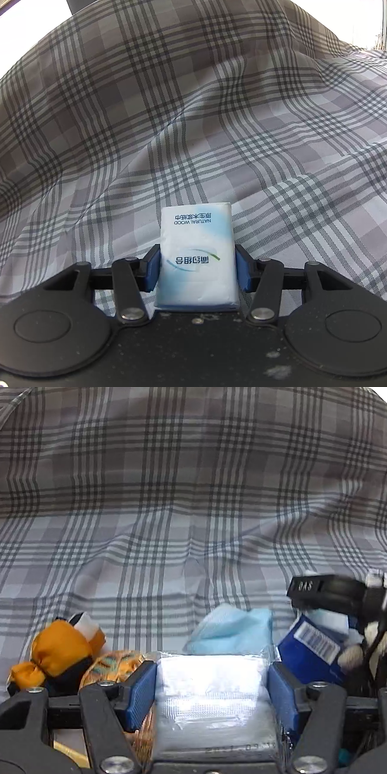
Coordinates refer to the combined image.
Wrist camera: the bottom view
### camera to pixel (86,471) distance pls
16.1in

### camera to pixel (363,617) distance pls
8.3in

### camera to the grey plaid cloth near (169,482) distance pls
17.1in

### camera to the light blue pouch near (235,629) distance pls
10.0in

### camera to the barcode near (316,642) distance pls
10.0in

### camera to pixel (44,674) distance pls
9.4in

